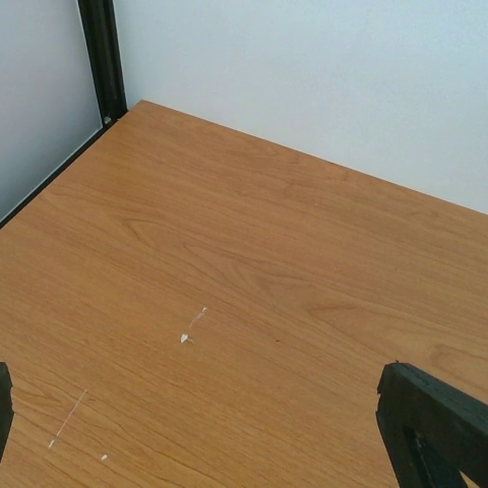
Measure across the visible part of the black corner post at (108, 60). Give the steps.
Real size ≈ 3.7 cm
Endpoints: (91, 64), (119, 58)
Size in pixels = √((119 - 91)² + (64 - 58)²) = 29 px
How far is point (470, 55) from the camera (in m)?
0.344
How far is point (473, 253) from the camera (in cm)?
40.0
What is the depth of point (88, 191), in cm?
44.1
